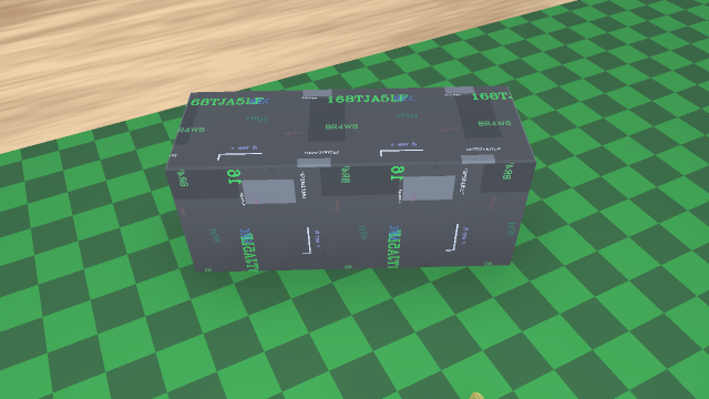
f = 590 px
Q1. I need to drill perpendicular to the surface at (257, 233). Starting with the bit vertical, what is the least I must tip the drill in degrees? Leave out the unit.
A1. 90

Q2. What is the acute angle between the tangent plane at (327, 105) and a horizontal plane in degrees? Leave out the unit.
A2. 0

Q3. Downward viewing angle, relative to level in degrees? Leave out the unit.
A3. 43

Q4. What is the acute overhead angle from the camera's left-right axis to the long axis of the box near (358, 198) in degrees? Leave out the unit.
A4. 1

